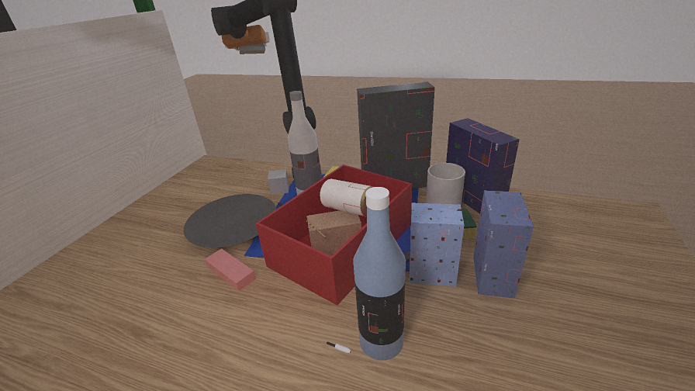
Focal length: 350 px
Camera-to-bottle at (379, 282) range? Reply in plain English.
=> About 488 millimetres.
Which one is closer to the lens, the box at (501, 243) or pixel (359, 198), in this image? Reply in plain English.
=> It looks like the box at (501, 243) is nearer.
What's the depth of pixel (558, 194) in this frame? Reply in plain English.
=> 954 millimetres.
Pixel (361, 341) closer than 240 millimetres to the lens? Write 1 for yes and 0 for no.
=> 0
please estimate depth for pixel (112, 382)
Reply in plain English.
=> Around 581 millimetres.
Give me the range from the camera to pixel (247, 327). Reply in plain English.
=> It's roughly 655 millimetres from the lens.
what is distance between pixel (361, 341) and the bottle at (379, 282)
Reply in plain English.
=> Looks like 160 millimetres.
